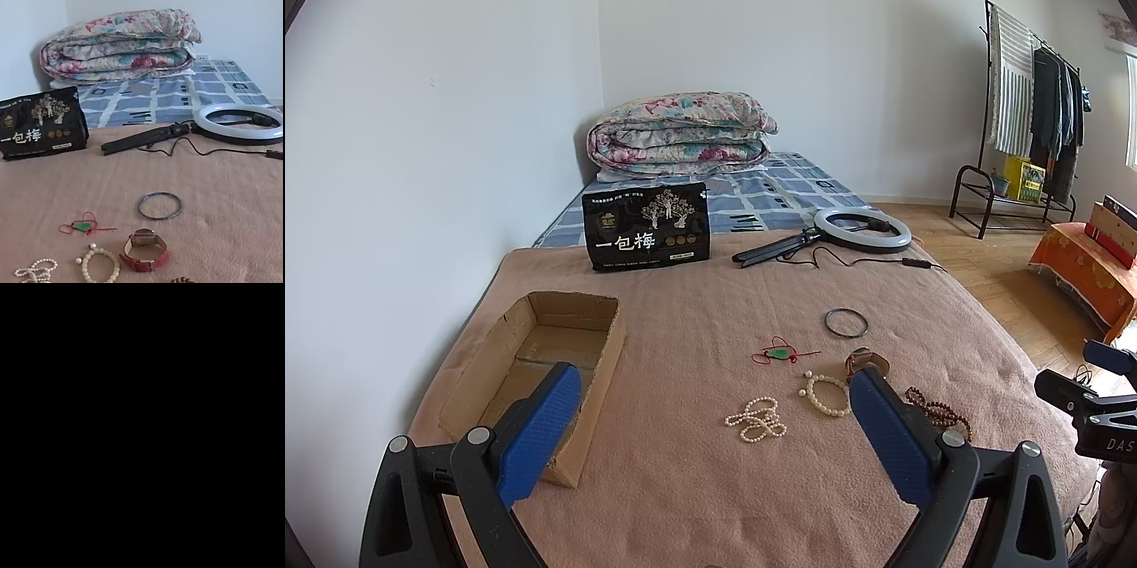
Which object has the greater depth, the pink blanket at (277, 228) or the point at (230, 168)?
The point at (230, 168)
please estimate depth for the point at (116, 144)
0.628 m
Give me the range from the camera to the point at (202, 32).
1.596 m
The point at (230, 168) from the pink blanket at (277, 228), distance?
0.176 m
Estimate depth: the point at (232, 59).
1.637 m
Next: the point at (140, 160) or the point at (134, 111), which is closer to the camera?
The point at (140, 160)
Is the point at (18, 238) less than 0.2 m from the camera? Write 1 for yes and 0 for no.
0
